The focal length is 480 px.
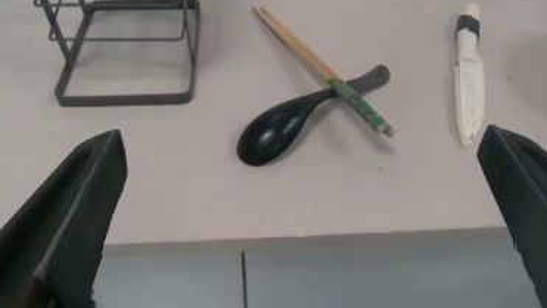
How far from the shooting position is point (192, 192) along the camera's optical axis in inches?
13.64

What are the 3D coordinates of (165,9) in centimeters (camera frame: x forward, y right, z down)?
(49.8, -11.1, -14.9)

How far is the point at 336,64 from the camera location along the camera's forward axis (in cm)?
45.5

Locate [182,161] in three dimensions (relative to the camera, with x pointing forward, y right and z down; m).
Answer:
(0.366, -0.070, 0.006)

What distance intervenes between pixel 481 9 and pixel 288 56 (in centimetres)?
24.3

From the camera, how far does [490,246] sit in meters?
0.376

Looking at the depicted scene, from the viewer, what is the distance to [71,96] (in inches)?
15.70

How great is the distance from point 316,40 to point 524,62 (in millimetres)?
205

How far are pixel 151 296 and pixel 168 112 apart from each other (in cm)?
15.5

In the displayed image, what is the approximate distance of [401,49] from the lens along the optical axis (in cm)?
47.7

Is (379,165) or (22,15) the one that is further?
(22,15)

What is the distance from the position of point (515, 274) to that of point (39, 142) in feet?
1.390

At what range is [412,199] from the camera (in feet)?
1.145

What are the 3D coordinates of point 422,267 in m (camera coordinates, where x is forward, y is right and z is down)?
(0.397, 0.124, 0.095)

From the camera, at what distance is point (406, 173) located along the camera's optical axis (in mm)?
367

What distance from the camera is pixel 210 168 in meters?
0.362

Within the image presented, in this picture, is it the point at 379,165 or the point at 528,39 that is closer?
the point at 379,165

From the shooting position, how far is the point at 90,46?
0.456 metres

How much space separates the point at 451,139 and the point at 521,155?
0.295 metres

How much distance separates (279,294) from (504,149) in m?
0.327
